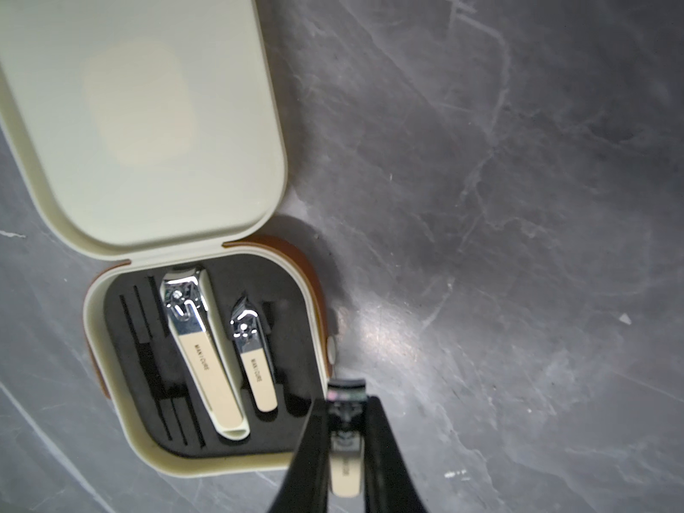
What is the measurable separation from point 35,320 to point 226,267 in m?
0.121

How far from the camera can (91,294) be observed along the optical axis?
0.122 meters

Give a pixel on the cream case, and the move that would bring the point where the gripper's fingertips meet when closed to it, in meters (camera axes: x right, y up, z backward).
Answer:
(204, 464), offset (-0.068, -0.052, -0.052)

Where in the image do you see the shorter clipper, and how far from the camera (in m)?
(255,355), 0.131 m

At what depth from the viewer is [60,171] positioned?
4.85 inches

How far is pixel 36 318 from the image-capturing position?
146mm

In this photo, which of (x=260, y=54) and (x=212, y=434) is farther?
(x=212, y=434)

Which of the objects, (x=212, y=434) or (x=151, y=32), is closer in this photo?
(x=151, y=32)

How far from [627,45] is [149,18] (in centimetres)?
18.2

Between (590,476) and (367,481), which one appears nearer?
(367,481)

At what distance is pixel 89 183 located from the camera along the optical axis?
124 millimetres

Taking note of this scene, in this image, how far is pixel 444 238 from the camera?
0.133 m

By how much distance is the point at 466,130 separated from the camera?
122 mm

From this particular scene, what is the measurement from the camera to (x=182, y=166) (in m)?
0.119

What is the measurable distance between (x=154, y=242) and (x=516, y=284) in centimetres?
17.0

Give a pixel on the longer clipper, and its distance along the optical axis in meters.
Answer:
(199, 351), 0.127 meters

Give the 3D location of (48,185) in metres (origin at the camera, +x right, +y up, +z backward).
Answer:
(-0.135, 0.031, -0.126)

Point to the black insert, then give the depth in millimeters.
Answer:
[293, 289], 123 millimeters

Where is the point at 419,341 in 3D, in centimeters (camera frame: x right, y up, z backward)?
(3.8, -3.9, -14.6)

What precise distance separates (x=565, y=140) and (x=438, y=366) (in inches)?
4.29

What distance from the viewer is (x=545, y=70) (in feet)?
0.382
